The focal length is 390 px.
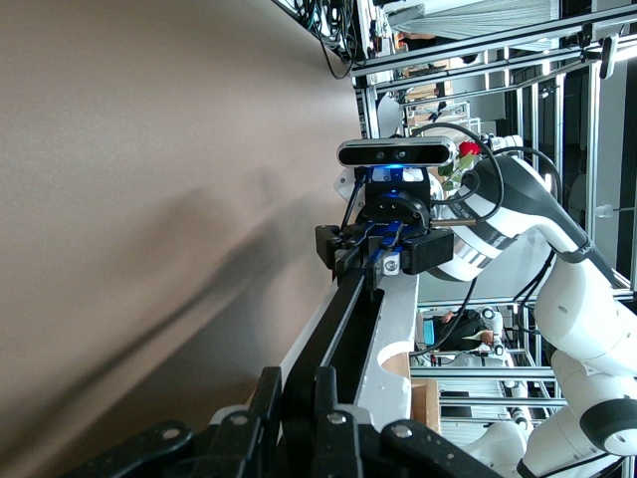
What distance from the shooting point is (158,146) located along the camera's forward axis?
12.87 inches

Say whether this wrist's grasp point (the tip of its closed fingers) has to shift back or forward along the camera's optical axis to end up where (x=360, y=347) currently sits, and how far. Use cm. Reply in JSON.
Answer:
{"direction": "forward", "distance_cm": 5.6}

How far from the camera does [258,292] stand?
0.488m

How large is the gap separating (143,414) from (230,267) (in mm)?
177

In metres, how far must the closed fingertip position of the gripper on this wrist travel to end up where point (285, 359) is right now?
0.034

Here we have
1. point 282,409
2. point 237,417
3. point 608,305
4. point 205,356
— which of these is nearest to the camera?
point 237,417

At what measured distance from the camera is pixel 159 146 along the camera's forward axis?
0.328m

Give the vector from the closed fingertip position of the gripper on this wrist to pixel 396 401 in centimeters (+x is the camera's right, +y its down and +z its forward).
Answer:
(4.7, 1.4, 2.2)

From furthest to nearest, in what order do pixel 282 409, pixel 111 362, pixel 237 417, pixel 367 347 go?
pixel 111 362
pixel 367 347
pixel 282 409
pixel 237 417

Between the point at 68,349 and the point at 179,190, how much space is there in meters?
0.166

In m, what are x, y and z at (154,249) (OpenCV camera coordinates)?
(-0.135, 0.005, 0.312)

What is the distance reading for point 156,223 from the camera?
317 mm

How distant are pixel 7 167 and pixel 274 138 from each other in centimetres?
41.0

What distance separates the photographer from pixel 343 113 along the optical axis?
1.145 meters

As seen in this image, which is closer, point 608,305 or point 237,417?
point 237,417

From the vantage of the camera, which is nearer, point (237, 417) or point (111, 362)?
point (237, 417)

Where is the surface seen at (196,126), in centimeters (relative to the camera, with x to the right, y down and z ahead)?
(-12.5, -11.7, 38.5)

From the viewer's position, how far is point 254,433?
0.113 metres

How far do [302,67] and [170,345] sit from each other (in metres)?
0.628

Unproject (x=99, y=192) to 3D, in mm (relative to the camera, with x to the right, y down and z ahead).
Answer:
(-153, -35, 263)

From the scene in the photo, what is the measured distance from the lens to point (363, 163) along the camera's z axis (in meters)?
0.346

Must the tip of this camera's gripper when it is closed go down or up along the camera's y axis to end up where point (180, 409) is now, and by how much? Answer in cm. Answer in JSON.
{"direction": "down", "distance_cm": 7.8}

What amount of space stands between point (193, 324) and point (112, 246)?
4.48 inches

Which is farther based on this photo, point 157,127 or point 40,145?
point 157,127

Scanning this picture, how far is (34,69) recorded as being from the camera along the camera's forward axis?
0.742ft

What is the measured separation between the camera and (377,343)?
226 millimetres

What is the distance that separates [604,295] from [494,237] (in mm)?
183
